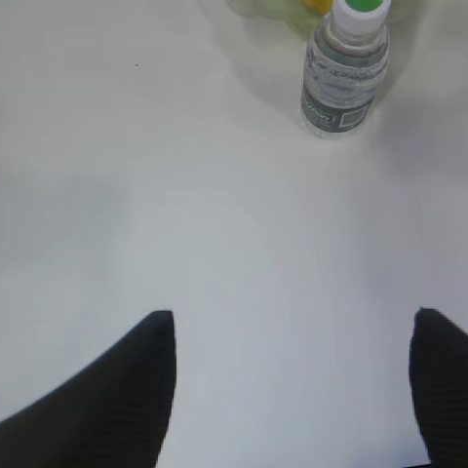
Input: Does the hand show up to the left of the bottle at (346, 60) in the frame?
[A] No
[B] Yes
Output: [B] Yes
Input: Suppose the gripper extends 370 millimeters forward. Do the fingertips end up beyond the point level with the bottle?
[A] No
[B] Yes
Output: [B] Yes
Input: To move toward the bottle, should the gripper go up or down in the image?
[A] up
[B] down
Output: [A] up
